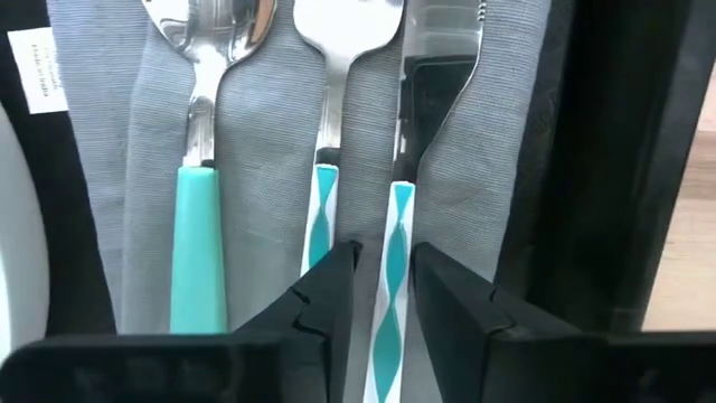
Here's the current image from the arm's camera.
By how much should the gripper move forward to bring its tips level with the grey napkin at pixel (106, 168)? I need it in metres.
Measured along the approach axis, the fingertips are short of the grey napkin at pixel (106, 168) by 0.012 metres.
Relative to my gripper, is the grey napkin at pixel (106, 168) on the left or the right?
Compared with the jaws, the grey napkin at pixel (106, 168) is off to the left.
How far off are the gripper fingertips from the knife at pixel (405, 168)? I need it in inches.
Measured at the fingertips, my distance to the knife at pixel (405, 168) is 1.2 inches.
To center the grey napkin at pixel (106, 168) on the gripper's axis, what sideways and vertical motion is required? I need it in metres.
The sideways and vertical offset from the gripper's axis to the grey napkin at pixel (106, 168) is 0.088 metres to the left and 0.026 metres up.
